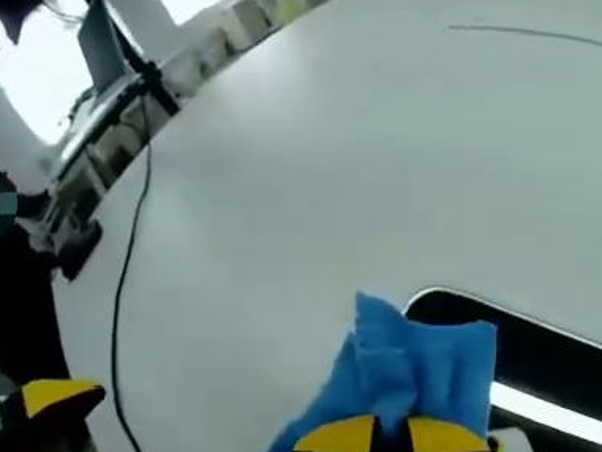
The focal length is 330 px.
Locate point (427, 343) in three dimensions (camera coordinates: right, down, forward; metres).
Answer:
(0.044, 0.042, 0.107)

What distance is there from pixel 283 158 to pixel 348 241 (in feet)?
0.397

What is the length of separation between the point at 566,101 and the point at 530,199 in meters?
0.113

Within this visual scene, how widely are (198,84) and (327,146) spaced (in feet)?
15.031

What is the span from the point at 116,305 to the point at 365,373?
0.905 ft

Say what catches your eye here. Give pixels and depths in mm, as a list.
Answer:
- white counter [484, 150]: 187 mm
- bunched blue cloth [397, 370]: 101 mm

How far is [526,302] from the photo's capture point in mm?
120

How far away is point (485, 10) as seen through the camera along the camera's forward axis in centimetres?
34.5

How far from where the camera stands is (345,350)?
0.118m

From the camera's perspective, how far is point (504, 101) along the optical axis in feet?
0.679

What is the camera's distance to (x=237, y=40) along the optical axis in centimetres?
397.8

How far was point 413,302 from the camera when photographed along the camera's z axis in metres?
0.144

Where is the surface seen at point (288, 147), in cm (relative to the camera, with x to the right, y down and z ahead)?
(-1.3, -7.0, 29.3)

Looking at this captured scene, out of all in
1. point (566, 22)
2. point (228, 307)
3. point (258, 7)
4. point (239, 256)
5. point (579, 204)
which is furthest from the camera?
point (258, 7)

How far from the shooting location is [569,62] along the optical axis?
8.15 inches

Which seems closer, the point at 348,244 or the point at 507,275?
the point at 507,275

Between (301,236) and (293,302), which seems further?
(301,236)

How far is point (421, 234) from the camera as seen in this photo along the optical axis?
171mm
